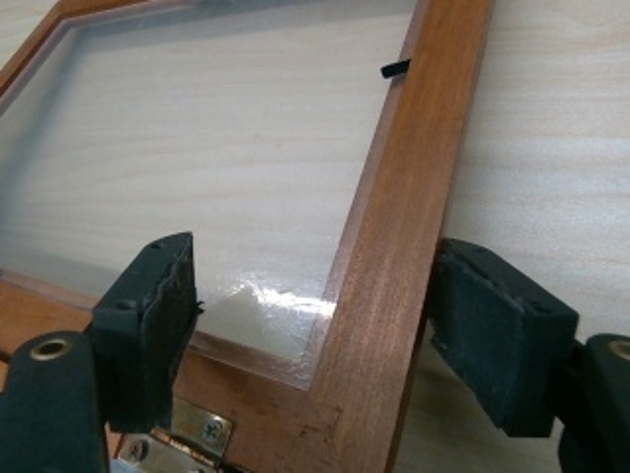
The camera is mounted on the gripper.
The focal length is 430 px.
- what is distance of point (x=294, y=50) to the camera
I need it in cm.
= 18.8
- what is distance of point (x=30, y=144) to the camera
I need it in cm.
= 23.9
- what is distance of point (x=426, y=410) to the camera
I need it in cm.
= 12.1
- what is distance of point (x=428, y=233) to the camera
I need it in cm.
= 8.6
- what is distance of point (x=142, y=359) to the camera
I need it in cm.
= 6.6
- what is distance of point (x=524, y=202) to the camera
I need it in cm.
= 13.3
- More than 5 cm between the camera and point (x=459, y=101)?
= Yes
